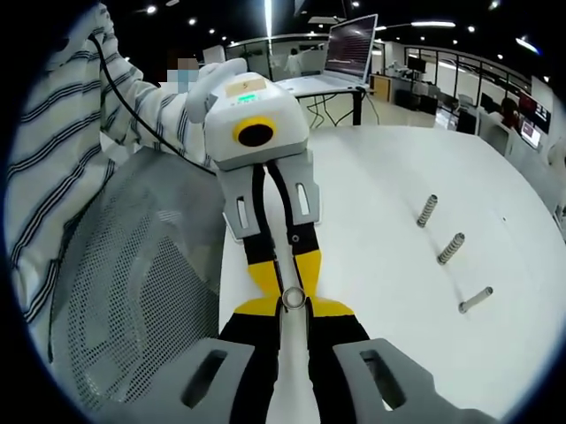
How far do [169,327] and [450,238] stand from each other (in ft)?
1.349

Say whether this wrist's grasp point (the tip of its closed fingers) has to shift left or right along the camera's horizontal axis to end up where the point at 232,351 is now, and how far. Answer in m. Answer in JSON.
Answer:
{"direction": "left", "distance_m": 0.025}

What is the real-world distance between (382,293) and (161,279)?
26.5 centimetres

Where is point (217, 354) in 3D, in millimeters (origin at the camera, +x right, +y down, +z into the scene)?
(-27, 51, 51)

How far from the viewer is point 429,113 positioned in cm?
325.0

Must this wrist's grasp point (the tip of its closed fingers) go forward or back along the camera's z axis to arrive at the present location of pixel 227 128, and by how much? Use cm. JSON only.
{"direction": "back", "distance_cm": 2.7}

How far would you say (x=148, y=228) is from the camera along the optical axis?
193 millimetres

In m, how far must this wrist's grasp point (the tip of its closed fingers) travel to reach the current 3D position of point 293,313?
0.078

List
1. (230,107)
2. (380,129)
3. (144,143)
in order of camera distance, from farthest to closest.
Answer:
1. (380,129)
2. (144,143)
3. (230,107)

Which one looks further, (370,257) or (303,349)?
(370,257)

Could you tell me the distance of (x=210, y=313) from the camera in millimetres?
218

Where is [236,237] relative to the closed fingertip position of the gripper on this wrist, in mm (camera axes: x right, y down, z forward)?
(-47, -45, 18)

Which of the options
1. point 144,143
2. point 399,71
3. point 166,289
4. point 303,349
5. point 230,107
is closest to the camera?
point 230,107

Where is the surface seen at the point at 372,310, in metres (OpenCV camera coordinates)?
(0.092, 0.106, 0.177)

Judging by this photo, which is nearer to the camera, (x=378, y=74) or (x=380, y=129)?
(x=380, y=129)

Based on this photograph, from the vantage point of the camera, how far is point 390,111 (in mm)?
3101

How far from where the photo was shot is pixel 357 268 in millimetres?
217

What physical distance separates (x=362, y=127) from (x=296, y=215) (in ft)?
1.775

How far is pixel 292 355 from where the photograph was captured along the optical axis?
0.154 m

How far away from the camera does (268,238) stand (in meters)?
0.146

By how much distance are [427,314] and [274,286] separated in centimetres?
18.7

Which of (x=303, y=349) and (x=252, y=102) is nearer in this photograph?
(x=252, y=102)

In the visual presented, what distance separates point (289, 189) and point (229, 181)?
0.051 meters

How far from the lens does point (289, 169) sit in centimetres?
15.1

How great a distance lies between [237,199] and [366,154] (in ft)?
1.212

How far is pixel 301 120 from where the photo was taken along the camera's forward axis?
0.367 feet

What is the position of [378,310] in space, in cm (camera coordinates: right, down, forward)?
(9.9, 10.7, 17.6)
